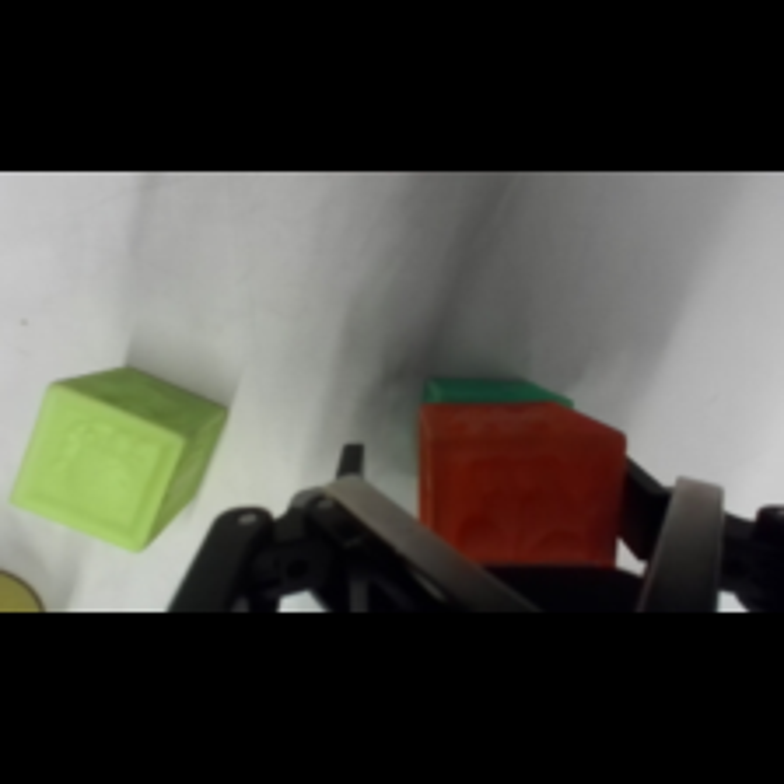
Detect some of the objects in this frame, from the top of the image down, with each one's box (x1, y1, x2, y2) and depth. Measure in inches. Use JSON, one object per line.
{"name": "light green block", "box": [10, 368, 228, 553], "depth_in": 6.6}
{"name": "dark green block", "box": [424, 378, 574, 410], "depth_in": 7.5}

